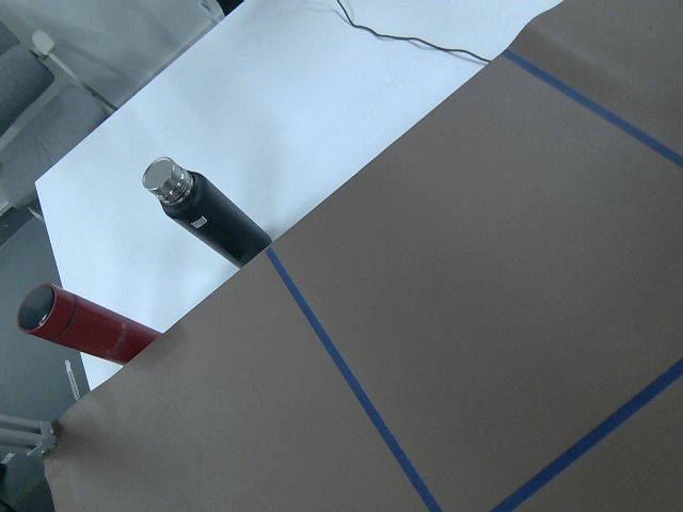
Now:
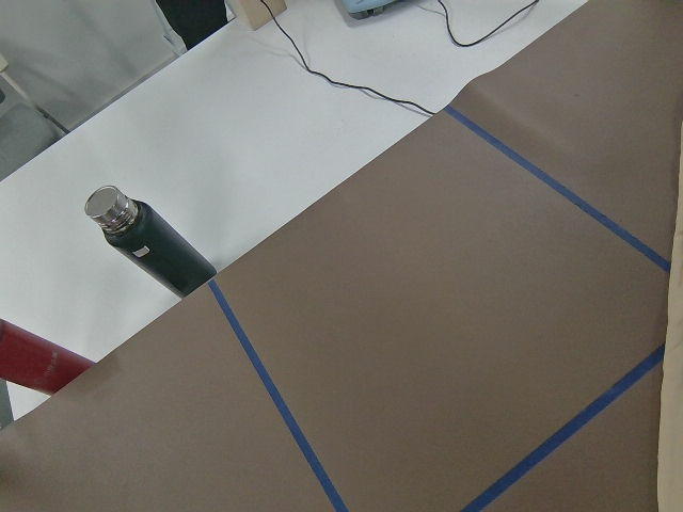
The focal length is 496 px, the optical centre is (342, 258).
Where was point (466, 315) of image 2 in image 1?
[535, 273]
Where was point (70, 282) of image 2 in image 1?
[132, 255]
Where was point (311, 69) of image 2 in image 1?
[354, 23]
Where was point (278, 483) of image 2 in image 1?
[346, 447]
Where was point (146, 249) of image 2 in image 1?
[203, 219]
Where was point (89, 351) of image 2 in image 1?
[155, 322]
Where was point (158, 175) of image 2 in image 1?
[207, 145]
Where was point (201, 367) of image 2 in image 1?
[263, 334]
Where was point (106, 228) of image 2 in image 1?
[163, 200]
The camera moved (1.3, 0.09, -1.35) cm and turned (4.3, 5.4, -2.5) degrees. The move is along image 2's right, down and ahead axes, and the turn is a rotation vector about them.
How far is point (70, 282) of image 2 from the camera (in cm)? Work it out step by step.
Same point in image 1: (132, 255)
Lens distortion: small
Corrected for the turn = (132, 255) rotated by (-4.3, -5.4, 2.5) degrees = (74, 282)
Parallax in x = 74 - 70 = 4 px, too small to triangulate
Estimated depth ≈ 86.8 cm
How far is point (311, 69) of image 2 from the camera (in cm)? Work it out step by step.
Same point in image 1: (354, 23)
Lens distortion: small
Corrected for the turn = (354, 23) rotated by (-4.3, -5.4, 2.5) degrees = (317, 67)
Parallax in x = 317 - 311 = 6 px, too small to triangulate
Estimated depth ≈ 97.9 cm
